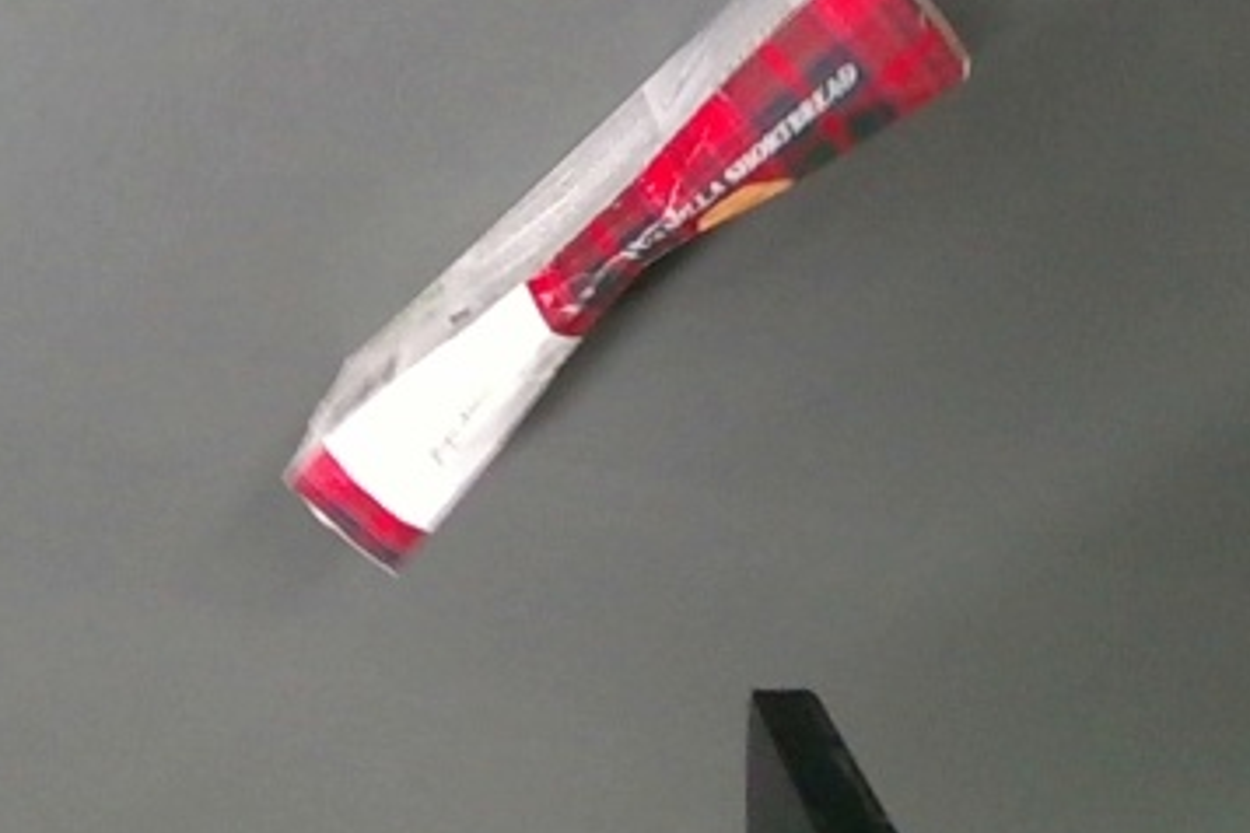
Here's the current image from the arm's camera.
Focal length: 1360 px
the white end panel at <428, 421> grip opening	3.3 centimetres
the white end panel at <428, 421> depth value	35.8 centimetres
